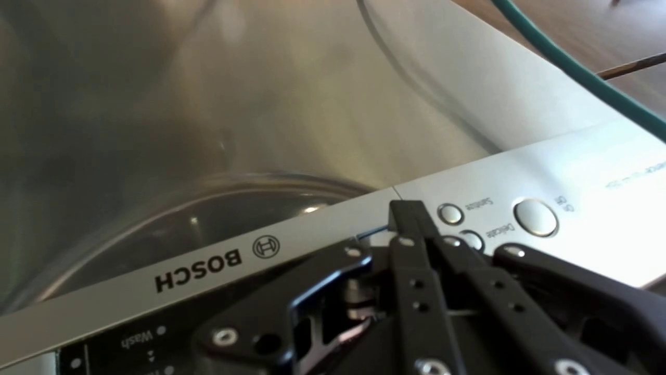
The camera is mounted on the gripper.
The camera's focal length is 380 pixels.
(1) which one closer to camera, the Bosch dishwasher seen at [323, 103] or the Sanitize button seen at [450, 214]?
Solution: The nearer one is the Sanitize button.
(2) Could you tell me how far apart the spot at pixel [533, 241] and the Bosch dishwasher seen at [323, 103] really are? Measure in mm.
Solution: That's roughly 156 mm.
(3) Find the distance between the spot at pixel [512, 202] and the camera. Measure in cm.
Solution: The depth is 19.2 cm.
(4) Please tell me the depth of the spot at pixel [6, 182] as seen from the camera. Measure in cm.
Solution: Approximately 20.1 cm.
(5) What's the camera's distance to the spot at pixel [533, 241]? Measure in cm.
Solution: It's 17.9 cm away.
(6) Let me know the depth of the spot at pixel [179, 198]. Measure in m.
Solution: Roughly 0.201 m.
